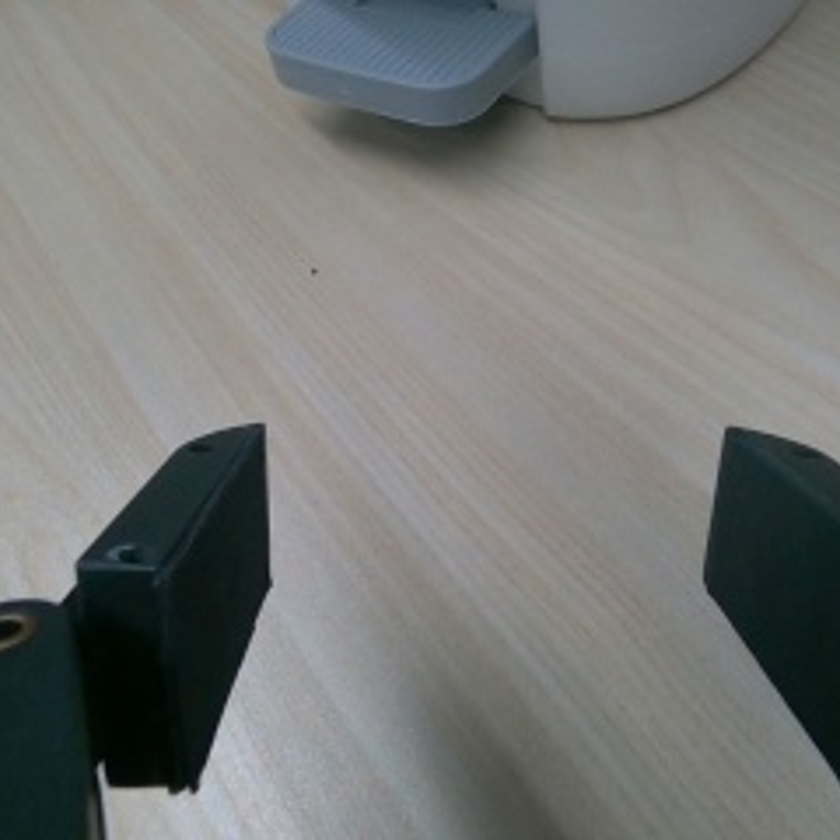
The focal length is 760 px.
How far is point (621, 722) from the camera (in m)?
0.128
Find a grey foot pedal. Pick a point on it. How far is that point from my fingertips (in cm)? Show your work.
Where the fingertips would meet: at (475, 464), depth ~ 11.2 cm
Grey foot pedal: at (407, 61), depth ~ 18.6 cm
Forward = object depth - fingertip depth = 18.6 - 11.2 = 7.4 cm
Right of the fingertips ~ -1.1 cm
Down from the fingertips ~ -9.4 cm
Total distance = sqrt(forward**2 + right**2 + down**2) = sqrt(7.4**2 + (-1.1)**2 + (-9.4)**2) = 12.0 cm
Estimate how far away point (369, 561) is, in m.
0.151
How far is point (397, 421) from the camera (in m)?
0.168
